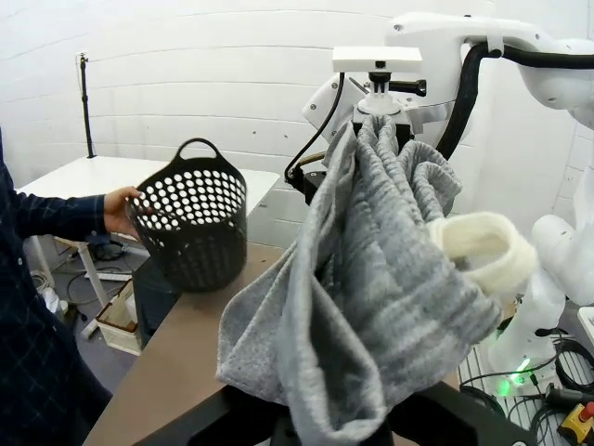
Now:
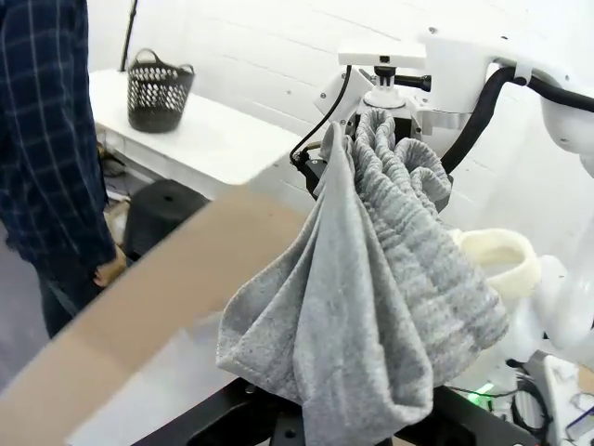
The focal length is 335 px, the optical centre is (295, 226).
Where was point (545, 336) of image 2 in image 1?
[566, 297]
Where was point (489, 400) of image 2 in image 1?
[531, 374]
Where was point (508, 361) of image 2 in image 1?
[537, 332]
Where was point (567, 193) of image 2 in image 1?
[552, 140]
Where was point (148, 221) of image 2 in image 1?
[153, 296]
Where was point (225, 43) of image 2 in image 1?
[181, 101]
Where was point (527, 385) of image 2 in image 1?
[567, 344]
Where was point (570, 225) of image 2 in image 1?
[565, 170]
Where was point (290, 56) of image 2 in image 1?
[245, 96]
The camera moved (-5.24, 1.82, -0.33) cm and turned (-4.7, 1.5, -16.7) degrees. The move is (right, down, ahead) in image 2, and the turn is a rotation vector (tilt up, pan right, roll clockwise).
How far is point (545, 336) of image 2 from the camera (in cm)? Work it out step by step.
Match in image 1: (566, 297)
Lens distortion: too large to triangulate
Depth by eye ≈ 58.8 cm
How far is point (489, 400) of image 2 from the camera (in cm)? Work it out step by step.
Match in image 1: (531, 374)
Lens distortion: too large to triangulate
Depth by eye ≈ 66.8 cm
